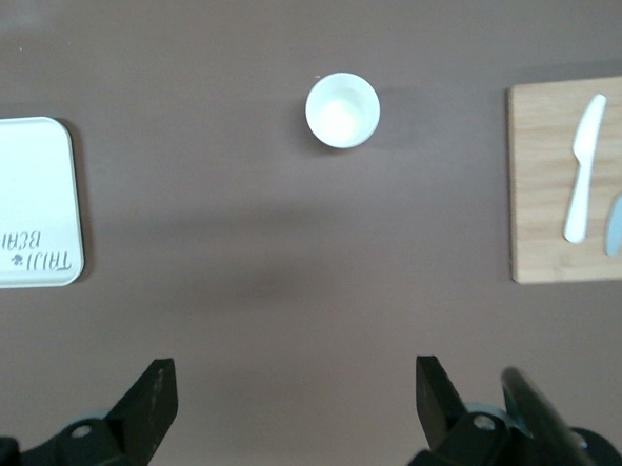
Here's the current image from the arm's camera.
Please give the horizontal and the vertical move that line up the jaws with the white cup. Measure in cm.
Aligning the claw with the white cup in the tool frame takes 3.8 cm to the right and 15.6 cm up.
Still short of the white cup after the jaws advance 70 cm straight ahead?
No
